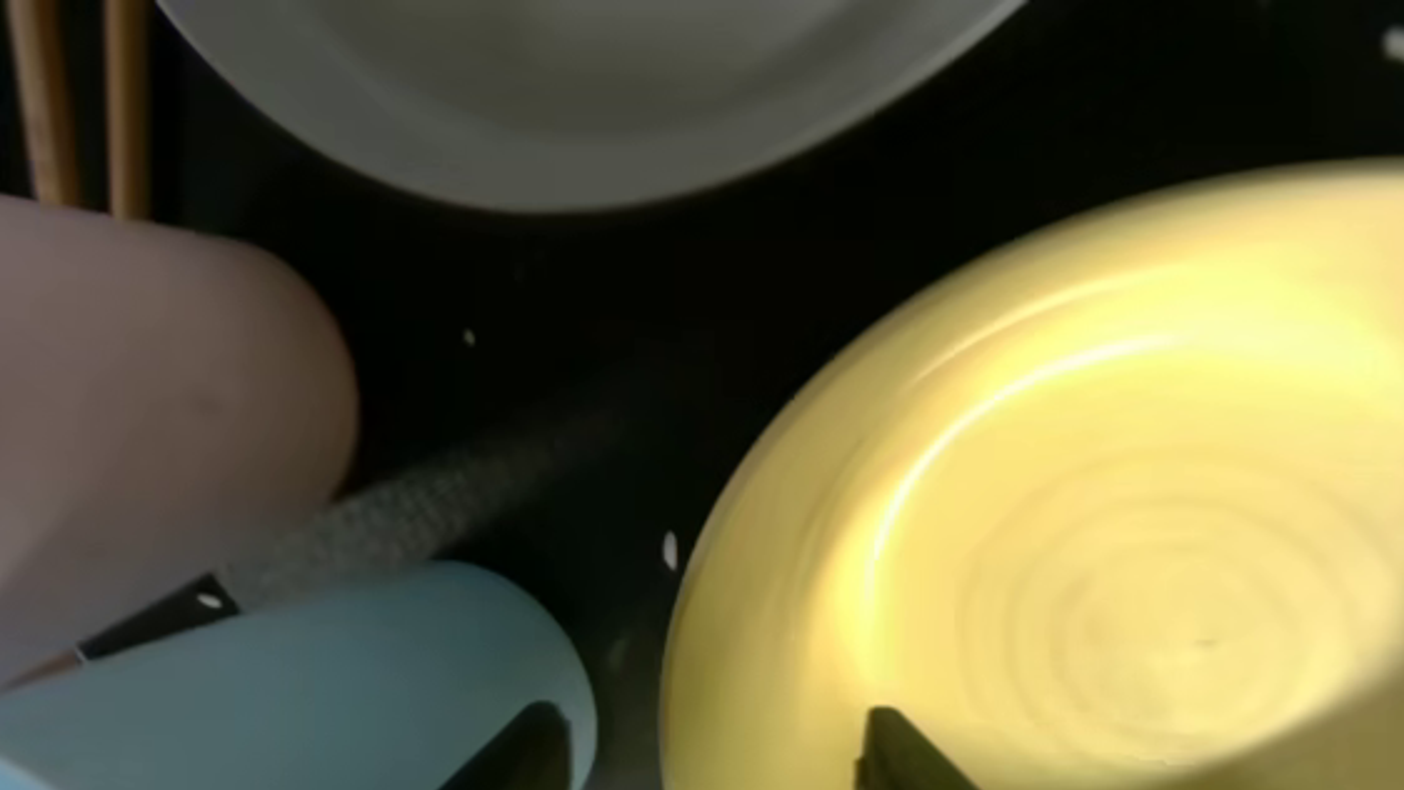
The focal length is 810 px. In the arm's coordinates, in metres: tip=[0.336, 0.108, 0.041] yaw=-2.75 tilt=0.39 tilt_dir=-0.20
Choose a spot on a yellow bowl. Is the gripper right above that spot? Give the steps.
Yellow bowl: at (1115, 551)
Where the gripper would land: (716, 729)
Gap right in the picture ~ 0.047 m
Gap up in the picture ~ 0.016 m
Picture right, in the arm's axes = (cos(yaw), sin(yaw)) = (cos(-2.75), sin(-2.75)) = (-0.924, -0.382)
Picture up, in the arm's axes = (-sin(yaw), cos(yaw)) = (0.382, -0.924)
Move = gap right * picture right + gap up * picture up = 0.047 * (-0.924, -0.382) + 0.016 * (0.382, -0.924) = (-0.037, -0.033) m
New position = tip + move = (0.336, 0.108) + (-0.037, -0.033) = (0.299, 0.075) m
Distance to move = sqrt((-0.037)**2 + (-0.033)**2) = 0.050 m
Lined up (within 0.02 m)? 0.050 >= 0.02, so no
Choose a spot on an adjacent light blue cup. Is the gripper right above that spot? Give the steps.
Adjacent light blue cup: at (291, 726)
Where the gripper would land: (716, 729)
Gap right in the picture ~ -0.047 m
Gap up in the picture ~ 0.001 m
Picture right, in the arm's axes = (cos(yaw), sin(yaw)) = (cos(-2.75), sin(-2.75)) = (-0.924, -0.382)
Picture up, in the arm's axes = (-sin(yaw), cos(yaw)) = (0.382, -0.924)
Move = gap right * picture right + gap up * picture up = -0.047 * (-0.924, -0.382) + 0.001 * (0.382, -0.924) = (0.044, 0.017) m
New position = tip + move = (0.336, 0.108) + (0.044, 0.017) = (0.380, 0.125) m
Distance to move = sqrt(0.044**2 + 0.017**2) = 0.047 m
Lined up (within 0.02 m)? 0.047 >= 0.02, so no
